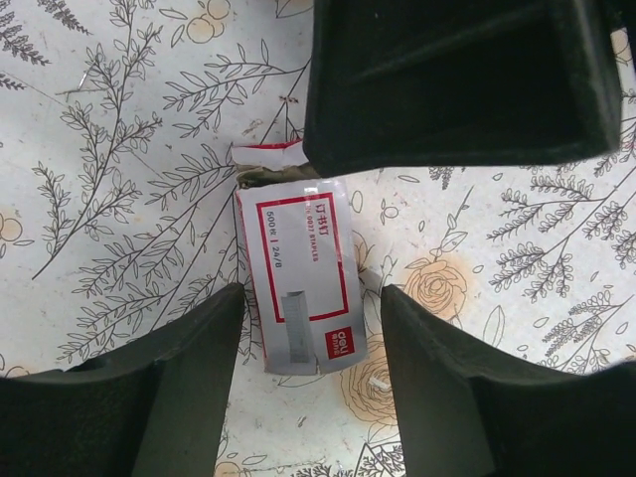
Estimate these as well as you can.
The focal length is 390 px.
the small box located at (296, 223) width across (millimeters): 35
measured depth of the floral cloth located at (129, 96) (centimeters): 13.9
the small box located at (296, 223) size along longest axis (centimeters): 6.6
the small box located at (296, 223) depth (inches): 5.1
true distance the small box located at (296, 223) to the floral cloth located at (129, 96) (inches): 3.1
